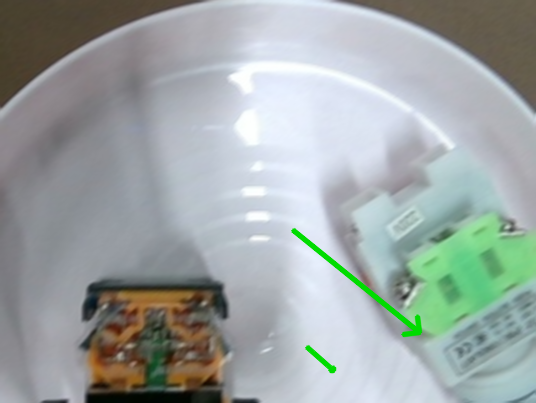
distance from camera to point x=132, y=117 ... 150 millimeters
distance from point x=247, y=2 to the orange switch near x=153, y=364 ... 88 millimeters
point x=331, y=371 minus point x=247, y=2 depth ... 38 millimeters
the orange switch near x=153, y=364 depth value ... 140 millimeters
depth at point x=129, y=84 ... 146 millimeters
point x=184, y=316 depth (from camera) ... 142 millimeters
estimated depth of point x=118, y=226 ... 156 millimeters
